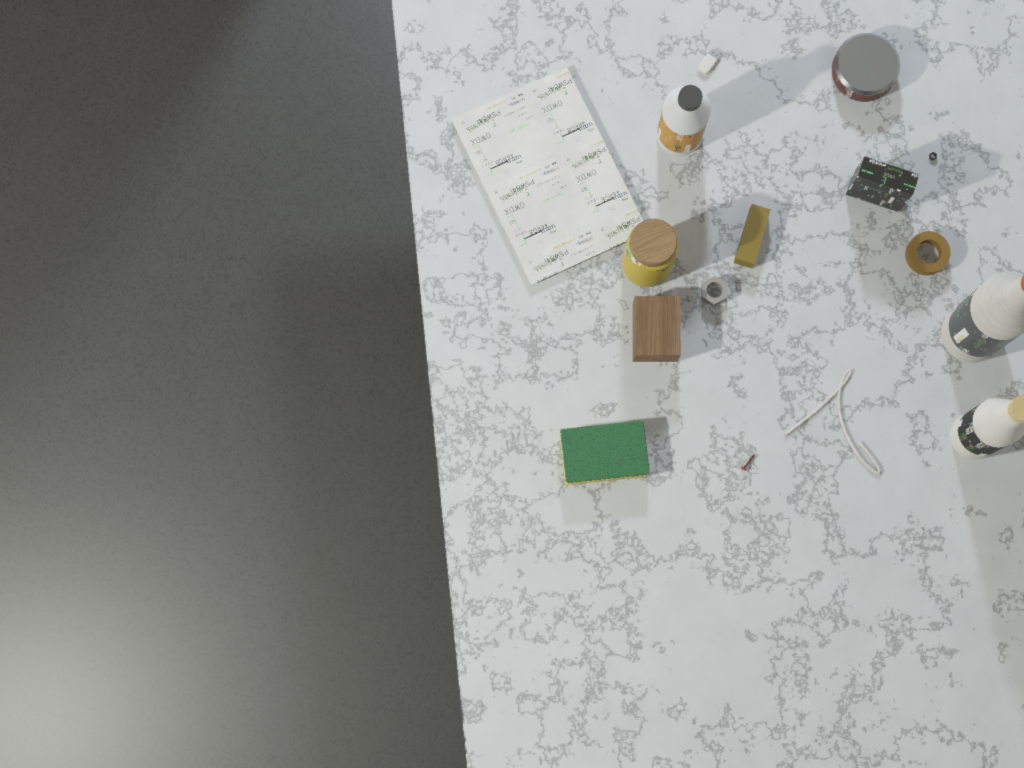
(1) Say how far the bottle at pixel 683,120 is from the block at pixel 656,328.
[A] 0.26 m
[B] 0.17 m
[C] 0.11 m
[D] 0.07 m
Solution: A
(2) Distance, the point at 532,172 to the point at 302,339?
[A] 0.80 m
[B] 1.46 m
Solution: A
(3) Depth estimate for the block at pixel 656,328, please.
[A] 1.14 m
[B] 2.26 m
[C] 4.49 m
Solution: B
